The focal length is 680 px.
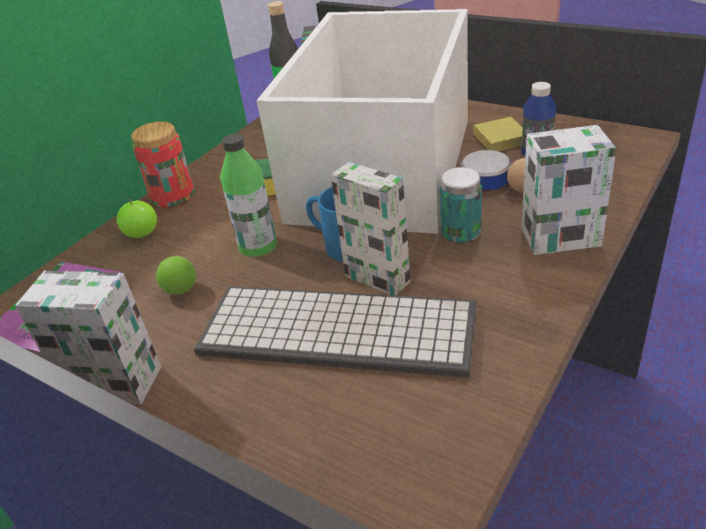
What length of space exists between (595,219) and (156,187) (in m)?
0.719

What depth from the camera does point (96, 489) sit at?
2.451 ft

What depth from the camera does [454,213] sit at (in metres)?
0.997

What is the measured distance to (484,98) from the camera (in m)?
1.453

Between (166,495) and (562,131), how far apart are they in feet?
2.251

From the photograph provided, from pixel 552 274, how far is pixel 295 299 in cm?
36.2

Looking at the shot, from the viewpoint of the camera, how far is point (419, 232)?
41.98 inches

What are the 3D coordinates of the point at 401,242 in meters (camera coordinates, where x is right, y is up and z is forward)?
(0.065, 0.029, 0.916)

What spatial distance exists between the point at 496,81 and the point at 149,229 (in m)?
0.772

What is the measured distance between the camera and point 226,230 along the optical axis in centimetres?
112.9

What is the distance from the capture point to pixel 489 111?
1368mm

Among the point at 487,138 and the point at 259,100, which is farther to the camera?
the point at 487,138

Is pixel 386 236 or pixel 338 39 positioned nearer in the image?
pixel 386 236

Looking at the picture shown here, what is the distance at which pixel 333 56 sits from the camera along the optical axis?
128.6cm

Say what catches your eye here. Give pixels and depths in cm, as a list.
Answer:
- box (567, 189): 92.6 cm
- can (489, 167): 113.0 cm
- jar (162, 164): 114.8 cm

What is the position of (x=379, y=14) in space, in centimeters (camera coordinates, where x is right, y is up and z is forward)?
(4.9, 45.8, 124.1)

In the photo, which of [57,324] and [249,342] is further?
[249,342]

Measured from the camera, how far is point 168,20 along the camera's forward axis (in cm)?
153.0
